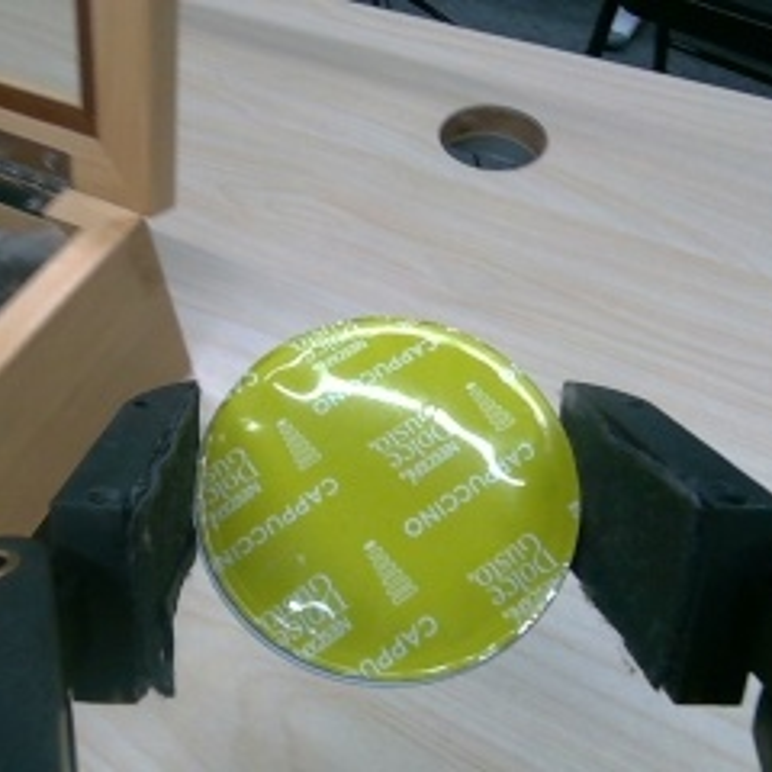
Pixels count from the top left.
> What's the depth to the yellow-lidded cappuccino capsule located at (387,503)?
The camera is 8.2cm from the yellow-lidded cappuccino capsule located at (387,503).
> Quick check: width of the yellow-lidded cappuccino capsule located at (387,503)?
4.6cm, roughly.
